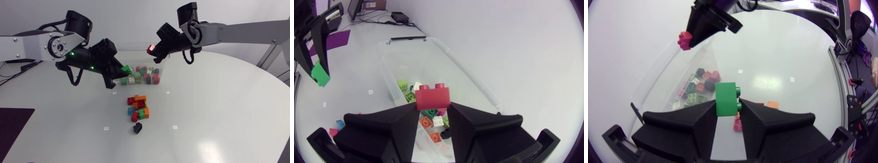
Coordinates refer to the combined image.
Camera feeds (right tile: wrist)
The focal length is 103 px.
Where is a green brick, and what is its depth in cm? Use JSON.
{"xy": [726, 98], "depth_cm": 8.8}
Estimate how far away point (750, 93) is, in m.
0.321
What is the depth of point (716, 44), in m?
0.549
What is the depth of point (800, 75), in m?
0.306
